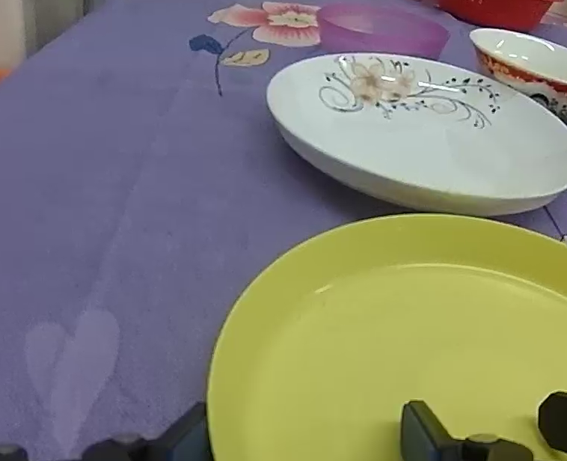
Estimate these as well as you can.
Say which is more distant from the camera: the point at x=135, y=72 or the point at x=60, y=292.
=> point at x=135, y=72
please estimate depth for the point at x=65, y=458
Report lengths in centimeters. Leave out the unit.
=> 14.9
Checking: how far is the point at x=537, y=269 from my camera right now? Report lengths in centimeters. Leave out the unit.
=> 21.2
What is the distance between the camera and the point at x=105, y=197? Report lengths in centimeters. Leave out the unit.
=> 25.8
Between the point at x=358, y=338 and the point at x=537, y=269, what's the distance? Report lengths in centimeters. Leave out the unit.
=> 8.5
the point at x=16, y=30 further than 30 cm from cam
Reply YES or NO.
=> YES
